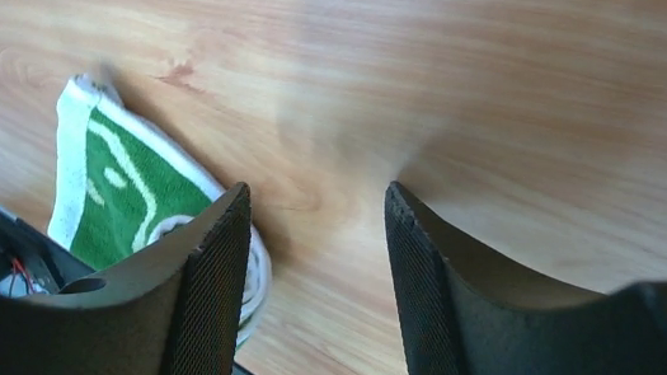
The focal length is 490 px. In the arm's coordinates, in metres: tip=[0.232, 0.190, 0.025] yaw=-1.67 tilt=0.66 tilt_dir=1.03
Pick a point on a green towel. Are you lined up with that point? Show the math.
Green towel: pixel (128, 187)
Going straight down, the gripper lands at: (342, 173)
Offset right in the picture ≈ -0.108 m
Offset up in the picture ≈ -0.051 m
Picture right, in the arm's axes = (cos(yaw), sin(yaw)) = (cos(-1.67), sin(-1.67)) = (-0.099, -0.995)
Picture up, in the arm's axes = (-sin(yaw), cos(yaw)) = (0.995, -0.099)
Move = offset right × picture right + offset up × picture up = -0.108 × (-0.099, -0.995) + (-0.051) × (0.995, -0.099) = (-0.040, 0.113) m
Goal = tip + move = (0.232, 0.190) + (-0.040, 0.113) = (0.192, 0.303) m
Length of the move = √((-0.040)² + 0.113²) = 0.120 m
Lined up (within 0.02 m)? 0.120 ≥ 0.02, so no
